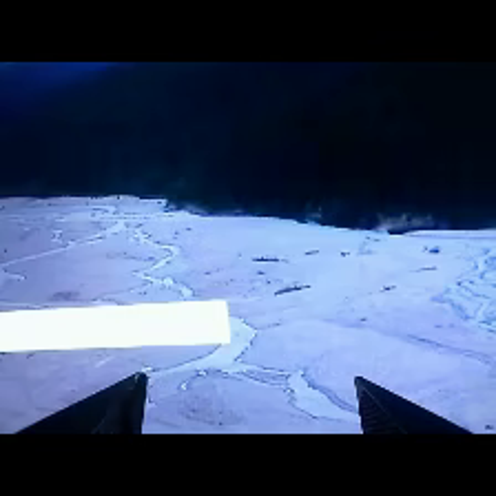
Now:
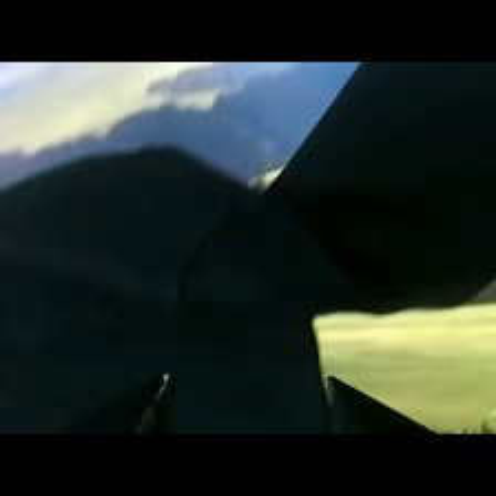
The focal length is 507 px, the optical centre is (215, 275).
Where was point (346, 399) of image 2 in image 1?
on the gripper
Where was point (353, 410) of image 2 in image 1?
on the gripper
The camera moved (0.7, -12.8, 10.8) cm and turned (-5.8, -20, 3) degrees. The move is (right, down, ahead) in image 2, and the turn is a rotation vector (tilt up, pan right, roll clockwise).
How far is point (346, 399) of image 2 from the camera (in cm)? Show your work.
Same point in image 1: it moves with the camera, so can't triangulate
Depth: about 17.3 cm
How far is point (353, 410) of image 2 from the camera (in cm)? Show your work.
Same point in image 1: it moves with the camera, so can't triangulate
Depth: about 16.5 cm
